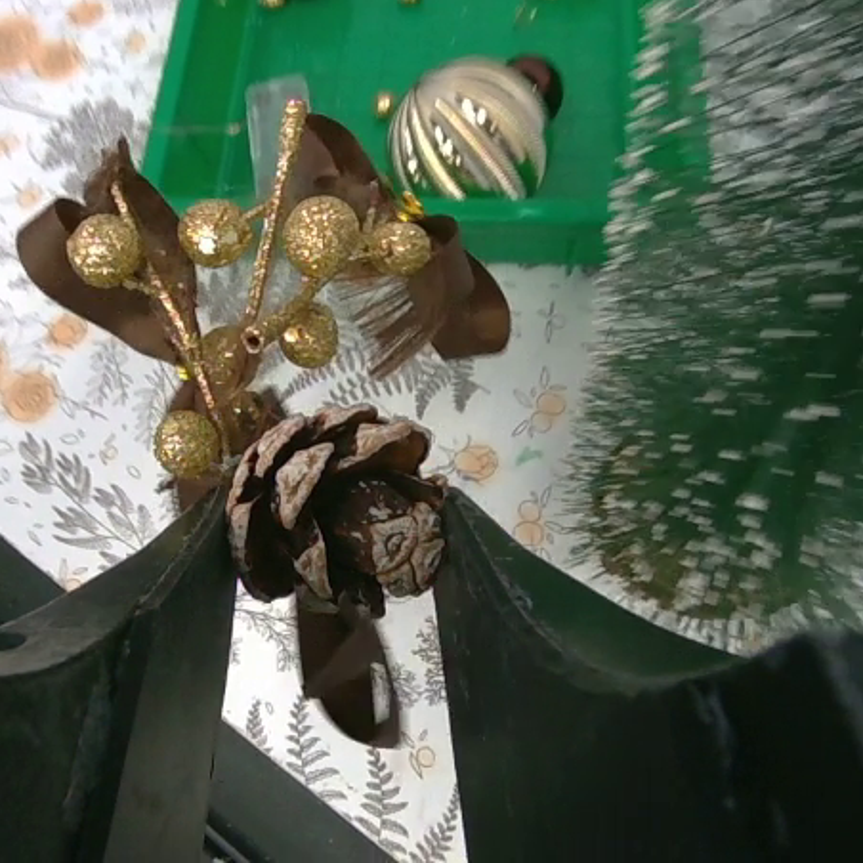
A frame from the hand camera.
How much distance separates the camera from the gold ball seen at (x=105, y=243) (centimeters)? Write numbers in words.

Fourteen centimetres.

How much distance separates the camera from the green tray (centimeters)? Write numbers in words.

Forty-three centimetres.

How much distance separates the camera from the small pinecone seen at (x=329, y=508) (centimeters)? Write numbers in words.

Thirteen centimetres.

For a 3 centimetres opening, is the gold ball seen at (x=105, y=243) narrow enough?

Yes.

